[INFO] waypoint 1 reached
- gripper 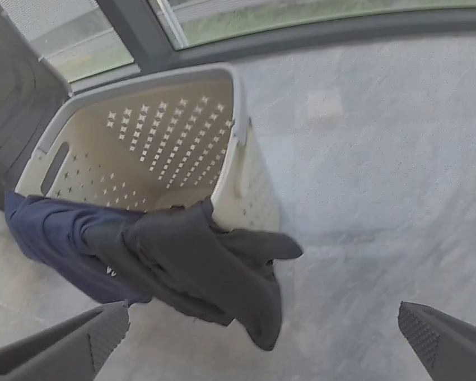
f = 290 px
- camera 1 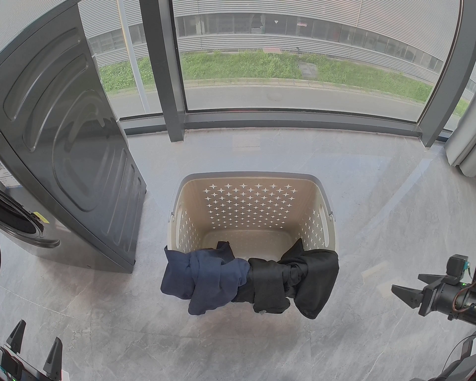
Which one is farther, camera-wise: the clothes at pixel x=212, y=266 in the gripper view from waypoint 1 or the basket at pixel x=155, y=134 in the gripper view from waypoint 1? basket
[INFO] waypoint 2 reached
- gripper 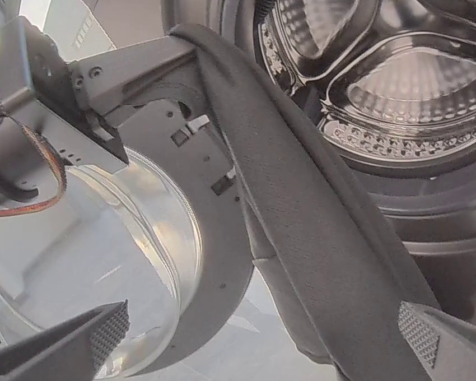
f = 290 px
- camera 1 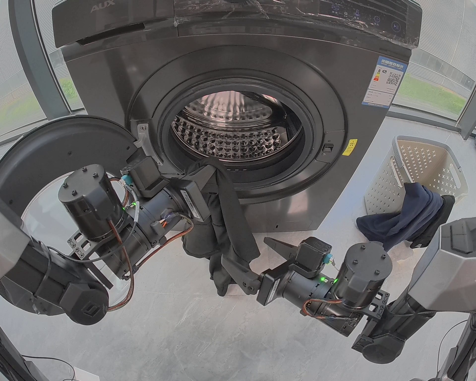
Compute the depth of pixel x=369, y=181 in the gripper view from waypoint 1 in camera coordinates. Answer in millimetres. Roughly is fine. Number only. 614
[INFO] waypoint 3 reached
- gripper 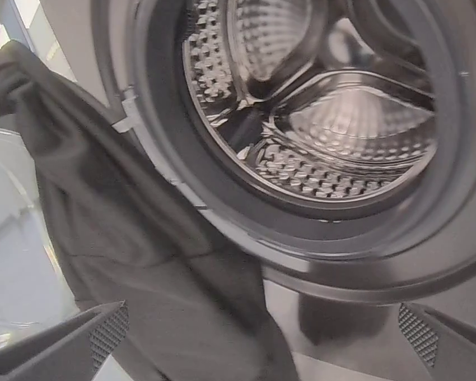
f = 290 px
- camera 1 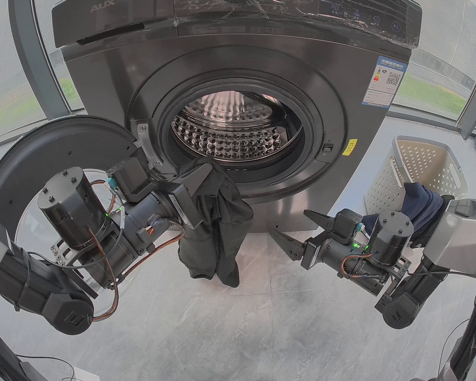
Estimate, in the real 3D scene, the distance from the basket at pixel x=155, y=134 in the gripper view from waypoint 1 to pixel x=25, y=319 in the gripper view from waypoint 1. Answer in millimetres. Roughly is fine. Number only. 711
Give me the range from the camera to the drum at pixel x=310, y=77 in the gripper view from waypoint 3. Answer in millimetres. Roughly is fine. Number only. 490
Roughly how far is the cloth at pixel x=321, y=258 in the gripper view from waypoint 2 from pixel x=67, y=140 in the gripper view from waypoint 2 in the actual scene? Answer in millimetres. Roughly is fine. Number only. 138
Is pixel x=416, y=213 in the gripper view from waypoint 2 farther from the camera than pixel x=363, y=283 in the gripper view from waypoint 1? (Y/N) N
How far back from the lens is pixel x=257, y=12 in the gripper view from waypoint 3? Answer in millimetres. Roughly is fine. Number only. 487
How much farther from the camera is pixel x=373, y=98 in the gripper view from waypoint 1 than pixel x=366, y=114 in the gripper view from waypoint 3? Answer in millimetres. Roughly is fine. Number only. 250
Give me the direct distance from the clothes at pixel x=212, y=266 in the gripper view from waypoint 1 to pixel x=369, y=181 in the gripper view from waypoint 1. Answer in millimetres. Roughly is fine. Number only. 464
